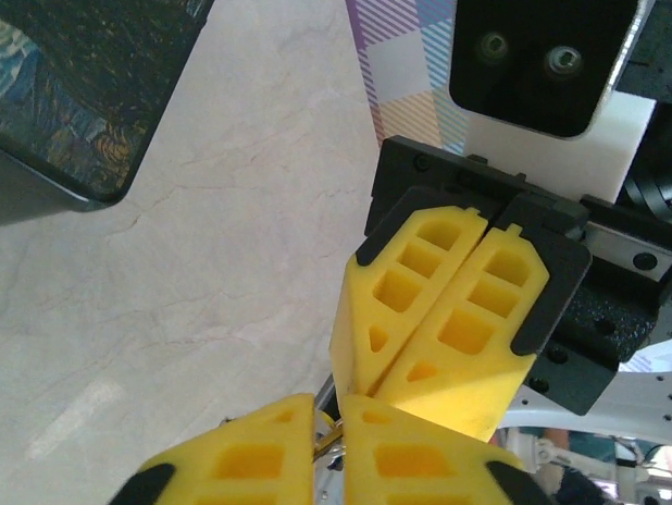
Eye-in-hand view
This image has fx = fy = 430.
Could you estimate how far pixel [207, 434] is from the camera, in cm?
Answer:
Approximately 7.1 cm.
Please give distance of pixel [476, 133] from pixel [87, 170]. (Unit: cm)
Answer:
Close to 14.3 cm.
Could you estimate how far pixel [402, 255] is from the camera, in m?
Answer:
I'd say 0.116 m.
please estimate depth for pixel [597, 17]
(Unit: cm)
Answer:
I'd estimate 9.7 cm.
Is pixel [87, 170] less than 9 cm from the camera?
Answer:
no
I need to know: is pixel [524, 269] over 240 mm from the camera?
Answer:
no
